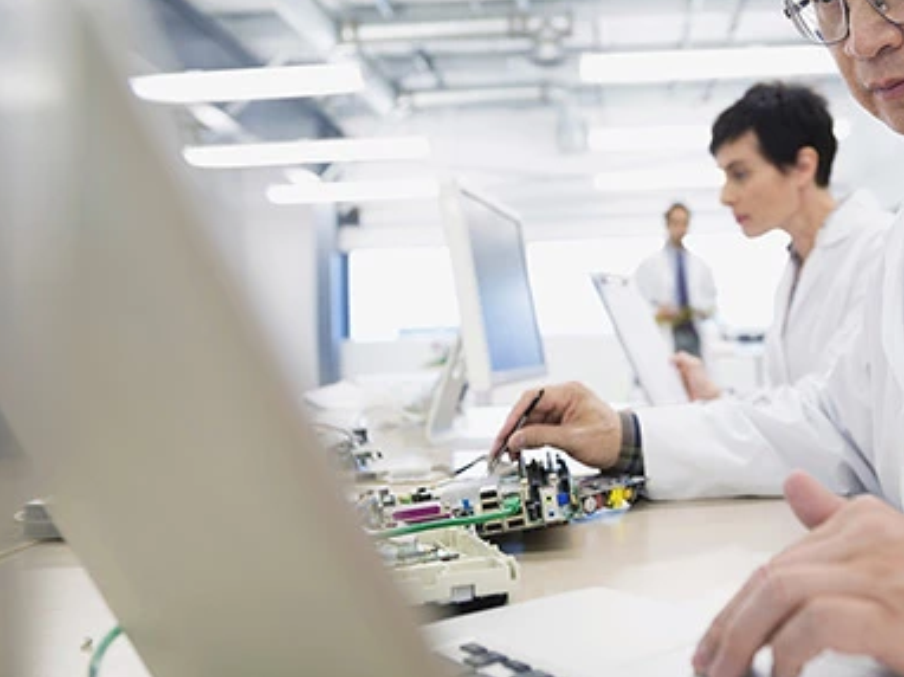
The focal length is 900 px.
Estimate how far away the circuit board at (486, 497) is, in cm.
104.6
